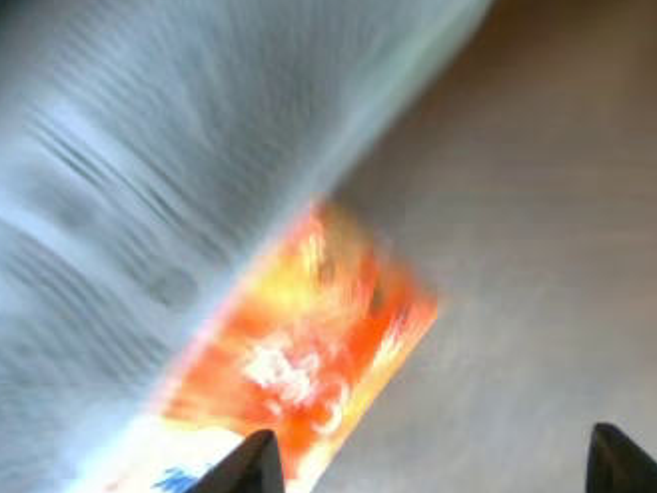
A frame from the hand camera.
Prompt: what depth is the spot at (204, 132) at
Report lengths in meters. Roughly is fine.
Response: 0.13 m.

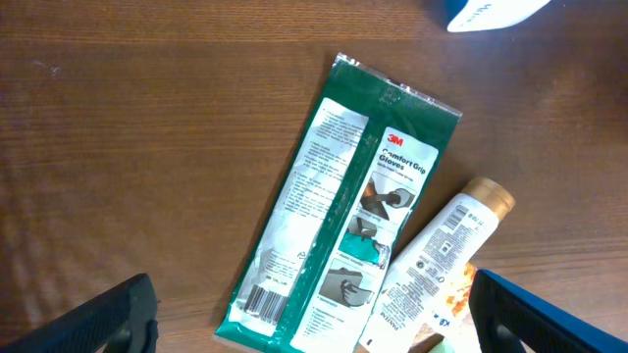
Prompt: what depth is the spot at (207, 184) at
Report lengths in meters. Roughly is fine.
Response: 0.31 m.

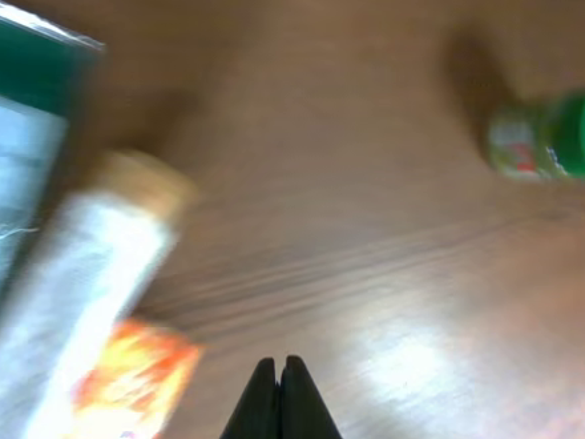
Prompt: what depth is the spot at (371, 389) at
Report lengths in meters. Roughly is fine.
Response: 0.34 m.

